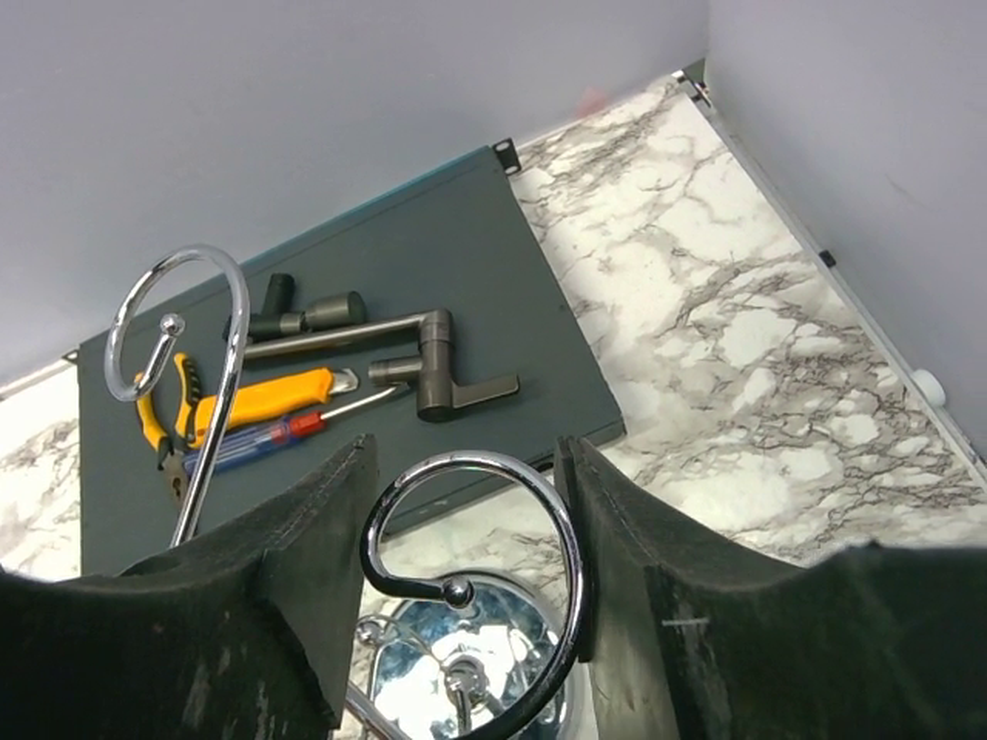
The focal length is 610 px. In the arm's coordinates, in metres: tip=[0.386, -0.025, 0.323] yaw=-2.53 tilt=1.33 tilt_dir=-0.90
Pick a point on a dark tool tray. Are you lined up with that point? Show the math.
Dark tool tray: pixel (448, 242)
Spot straight below the gripper: (606, 592)
Error right in the picture ≈ -0.104 m
Error up in the picture ≈ 0.279 m
Picture right, in the arm's axes = (cos(yaw), sin(yaw)) = (cos(-2.53), sin(-2.53)) = (-0.819, -0.574)
Picture up, in the arm's axes = (-sin(yaw), cos(yaw)) = (0.574, -0.819)
Move = error right · picture right + error up · picture up = -0.104 · (-0.819, -0.574) + 0.279 · (0.574, -0.819) = (0.245, -0.169) m
Goal = tip + move = (0.386, -0.025) + (0.245, -0.169) = (0.631, -0.194) m
Length of the move = √(0.245² + (-0.169)²) = 0.298 m
Lined up (within 0.02 m)? 0.298 ≥ 0.02, so no
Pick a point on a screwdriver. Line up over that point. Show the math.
Screwdriver: pixel (252, 443)
Spot straight below the gripper: (606, 592)
Error right in the picture ≈ -0.256 m
Error up in the picture ≈ 0.111 m
Picture right, in the arm's axes = (cos(yaw), sin(yaw)) = (cos(-2.53), sin(-2.53)) = (-0.819, -0.574)
Picture up, in the arm's axes = (-sin(yaw), cos(yaw)) = (0.574, -0.819)
Move = error right · picture right + error up · picture up = -0.256 · (-0.819, -0.574) + 0.111 · (0.574, -0.819) = (0.273, 0.056) m
Goal = tip + move = (0.386, -0.025) + (0.273, 0.056) = (0.659, 0.031) m
Length of the move = √(0.273² + 0.056²) = 0.279 m
Lined up before the move (within 0.02 m)? 0.279 ≥ 0.02, so no
